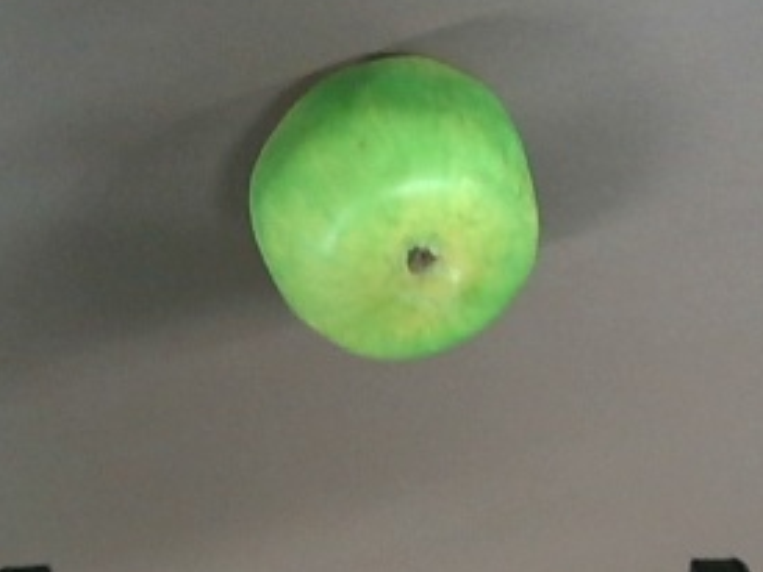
how wide is the green apple, more than 10cm? True or false?
False
What's the distance from my viewpoint to the green apple?
27.0cm
